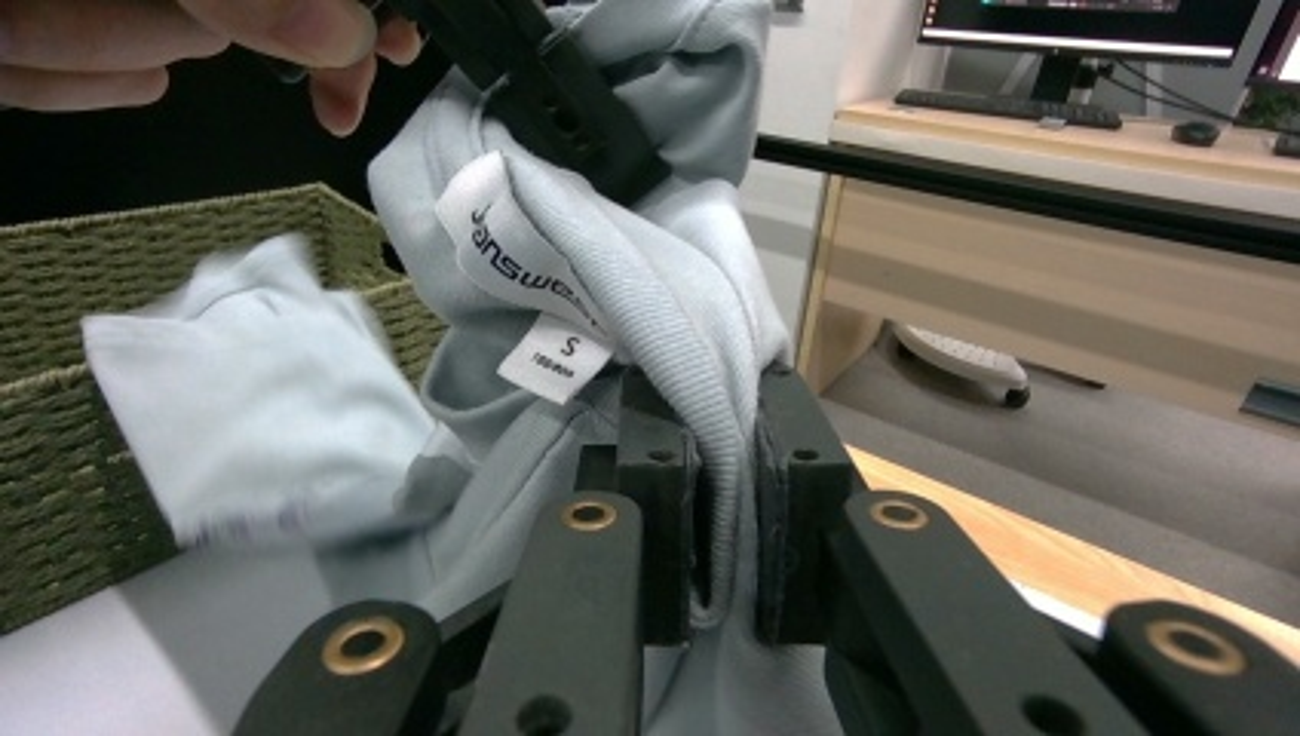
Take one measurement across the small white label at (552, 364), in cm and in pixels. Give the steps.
True size ≈ 1.4 cm
Edge pixels: (537, 390), (573, 329)
Size in pixels = √((573 - 537)² + (390 - 329)²) = 71 px
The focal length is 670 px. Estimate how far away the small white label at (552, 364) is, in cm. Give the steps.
Distance from the camera = focal length · true size / size in pixels = 670 · 1.4 / 71 = 13.2 cm
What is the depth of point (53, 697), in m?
0.287
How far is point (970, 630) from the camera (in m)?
0.055
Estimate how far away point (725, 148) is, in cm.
14.9
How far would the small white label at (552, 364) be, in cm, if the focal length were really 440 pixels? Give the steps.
Distance from the camera = focal length · true size / size in pixels = 440 · 1.4 / 71 = 8.7 cm
